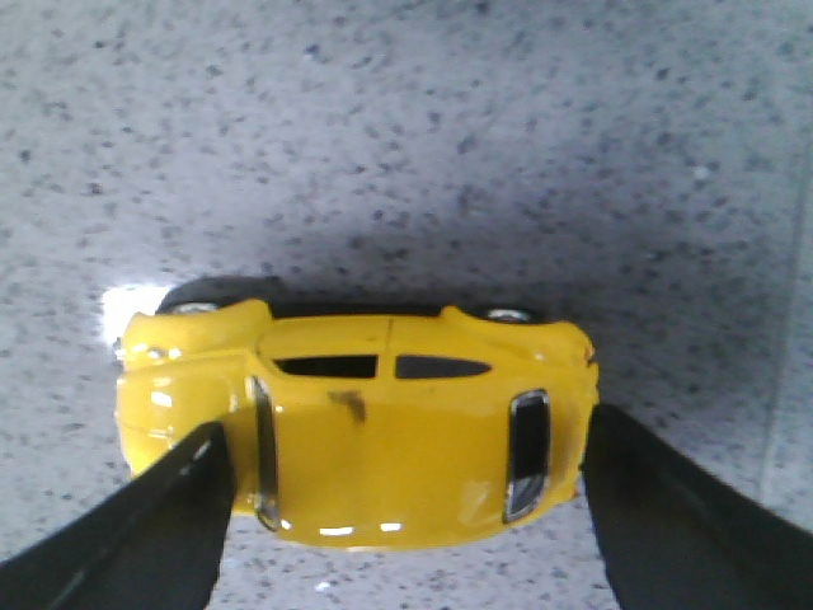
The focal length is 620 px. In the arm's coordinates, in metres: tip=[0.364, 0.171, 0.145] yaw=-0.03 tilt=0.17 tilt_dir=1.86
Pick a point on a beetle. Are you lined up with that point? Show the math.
Beetle: pixel (367, 421)
Going straight down, the gripper lands at: (418, 462)
Offset right in the image ~ -0.008 m
Offset up in the image ~ 0.011 m
Image right, in the arm's axes = (cos(yaw), sin(yaw)) = (cos(-0.03), sin(-0.03)) = (1.000, -0.030)
Image up, in the arm's axes = (-sin(yaw), cos(yaw)) = (0.030, 1.000)
Move = offset right * image right + offset up * image up = -0.008 * (1.000, -0.030) + 0.011 * (0.030, 1.000) = (-0.008, 0.011) m
Target = tip + move = (0.364, 0.171) + (-0.008, 0.011) = (0.356, 0.182) m
Distance to move = sqrt((-0.008)**2 + 0.011**2) = 0.014 m
Lined up (within 0.02 m)? 0.014 < 0.02, so yes
